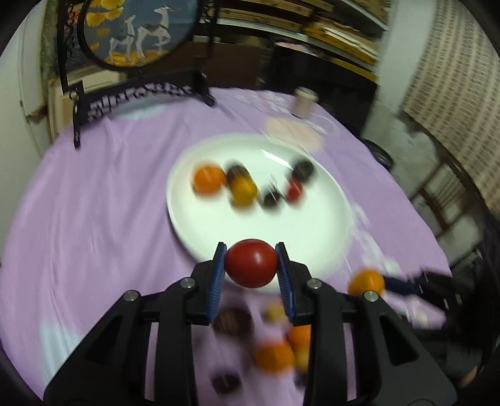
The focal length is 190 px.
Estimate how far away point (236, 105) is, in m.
0.506
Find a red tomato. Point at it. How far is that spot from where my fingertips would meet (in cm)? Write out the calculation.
Where the fingertips would meet: pixel (249, 248), depth ≈ 13.1 cm
Red tomato: pixel (251, 263), depth ≈ 9.9 cm
Ahead = object depth - fingertip depth = 9.9 - 13.1 = -3.2 cm
Right of the fingertips ≈ 0.1 cm
Down from the fingertips ≈ 0.0 cm
Straight-line distance = √(ahead² + right² + down²) = √((-3.2)² + 0.1² + 0.0²) = 3.2 cm
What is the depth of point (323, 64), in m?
0.976
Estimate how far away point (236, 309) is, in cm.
16.4
